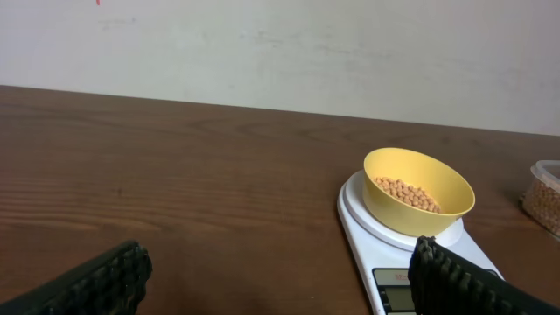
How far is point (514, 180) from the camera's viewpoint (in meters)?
0.516

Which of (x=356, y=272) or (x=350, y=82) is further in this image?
(x=350, y=82)

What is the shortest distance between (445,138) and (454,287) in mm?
648

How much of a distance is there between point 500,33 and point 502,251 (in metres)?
0.502

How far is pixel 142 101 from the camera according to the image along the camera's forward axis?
0.547m

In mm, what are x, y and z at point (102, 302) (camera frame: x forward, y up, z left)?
(72, -37, 46)

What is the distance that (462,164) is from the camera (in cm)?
54.0

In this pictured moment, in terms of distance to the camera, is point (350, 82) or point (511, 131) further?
point (511, 131)

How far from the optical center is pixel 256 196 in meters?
0.367

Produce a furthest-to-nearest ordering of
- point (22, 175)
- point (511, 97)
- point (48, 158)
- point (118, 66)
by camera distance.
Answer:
1. point (511, 97)
2. point (118, 66)
3. point (48, 158)
4. point (22, 175)

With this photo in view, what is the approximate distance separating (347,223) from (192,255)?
0.169 metres

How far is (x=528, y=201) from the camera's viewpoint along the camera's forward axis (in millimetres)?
426

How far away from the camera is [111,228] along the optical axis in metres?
0.288

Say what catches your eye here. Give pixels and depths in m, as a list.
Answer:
- pale wall (280, 44): 0.553 m

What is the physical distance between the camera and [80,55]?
51.0 cm

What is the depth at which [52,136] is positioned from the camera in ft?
1.333

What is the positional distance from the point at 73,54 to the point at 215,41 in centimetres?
25.4

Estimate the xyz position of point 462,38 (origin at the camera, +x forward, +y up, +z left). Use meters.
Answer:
(0.601, 0.254, -0.383)
